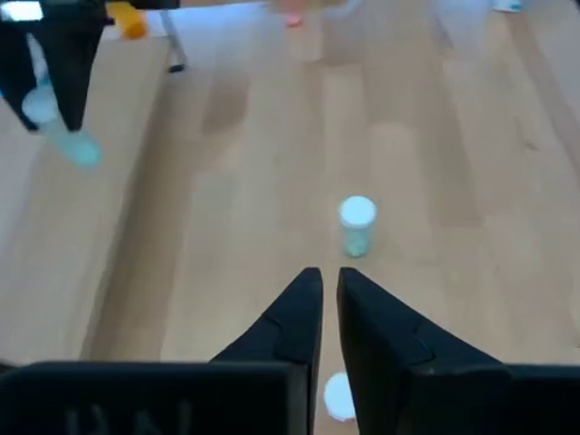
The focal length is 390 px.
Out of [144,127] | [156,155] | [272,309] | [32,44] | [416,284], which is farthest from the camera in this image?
[156,155]

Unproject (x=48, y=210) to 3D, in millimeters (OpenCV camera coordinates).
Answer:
(-219, -6, 355)

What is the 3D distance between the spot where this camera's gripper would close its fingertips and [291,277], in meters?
0.237

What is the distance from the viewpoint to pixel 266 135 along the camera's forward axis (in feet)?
1.429

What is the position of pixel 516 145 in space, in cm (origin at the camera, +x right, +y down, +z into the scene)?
(22.9, -7.3, 39.2)

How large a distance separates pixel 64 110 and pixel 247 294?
0.640 ft

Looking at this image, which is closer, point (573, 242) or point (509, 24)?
point (573, 242)

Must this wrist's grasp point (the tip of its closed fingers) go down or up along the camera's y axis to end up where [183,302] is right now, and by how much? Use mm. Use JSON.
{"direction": "down", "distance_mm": 55}

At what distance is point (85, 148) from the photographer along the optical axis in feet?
0.955

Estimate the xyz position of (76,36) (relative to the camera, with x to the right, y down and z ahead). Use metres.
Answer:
(-0.131, -0.111, 0.241)

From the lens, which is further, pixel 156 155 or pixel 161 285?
pixel 156 155

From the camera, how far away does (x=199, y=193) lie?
0.403m

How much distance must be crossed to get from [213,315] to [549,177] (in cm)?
33.8

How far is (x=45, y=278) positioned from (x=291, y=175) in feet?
0.780

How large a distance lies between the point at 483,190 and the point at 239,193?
23.7 cm

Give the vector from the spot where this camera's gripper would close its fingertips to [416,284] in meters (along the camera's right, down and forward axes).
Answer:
(0.095, 0.036, 0.219)

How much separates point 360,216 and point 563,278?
0.180m

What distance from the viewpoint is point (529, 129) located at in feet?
1.316

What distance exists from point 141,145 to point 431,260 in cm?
29.6

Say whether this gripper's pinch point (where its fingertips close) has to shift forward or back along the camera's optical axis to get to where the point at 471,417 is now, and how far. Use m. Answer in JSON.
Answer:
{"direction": "back", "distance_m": 0.070}

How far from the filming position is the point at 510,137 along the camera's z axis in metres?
0.399

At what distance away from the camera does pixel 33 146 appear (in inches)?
15.78

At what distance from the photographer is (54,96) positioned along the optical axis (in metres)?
0.259

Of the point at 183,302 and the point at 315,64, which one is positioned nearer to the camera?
the point at 183,302

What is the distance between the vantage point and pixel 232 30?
0.550 metres

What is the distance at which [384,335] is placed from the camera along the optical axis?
0.066 meters

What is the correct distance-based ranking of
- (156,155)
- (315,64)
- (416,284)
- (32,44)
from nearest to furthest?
1. (32,44)
2. (416,284)
3. (156,155)
4. (315,64)
